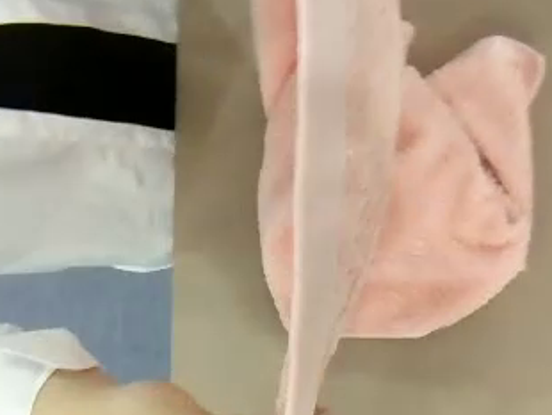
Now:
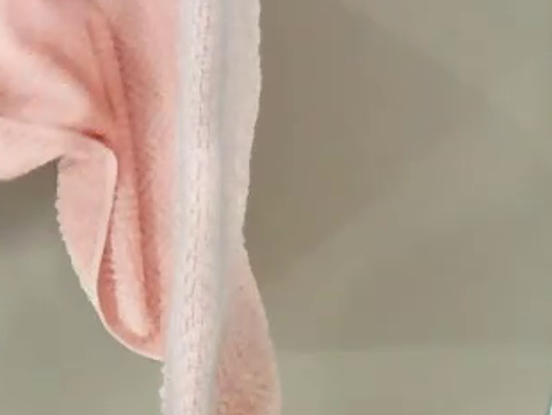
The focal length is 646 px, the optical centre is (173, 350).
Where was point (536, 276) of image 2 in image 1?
out of view
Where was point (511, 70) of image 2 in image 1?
out of view
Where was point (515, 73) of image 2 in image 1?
out of view
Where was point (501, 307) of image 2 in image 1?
out of view
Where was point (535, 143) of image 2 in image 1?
out of view
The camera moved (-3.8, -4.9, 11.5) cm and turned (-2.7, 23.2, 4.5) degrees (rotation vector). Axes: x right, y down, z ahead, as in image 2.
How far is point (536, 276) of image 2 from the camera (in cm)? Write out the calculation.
Same point in image 1: out of view, so can't triangulate
Estimated depth ≈ 45.1 cm
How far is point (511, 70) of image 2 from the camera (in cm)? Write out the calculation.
Same point in image 1: out of view, so can't triangulate
Estimated depth ≈ 41.6 cm
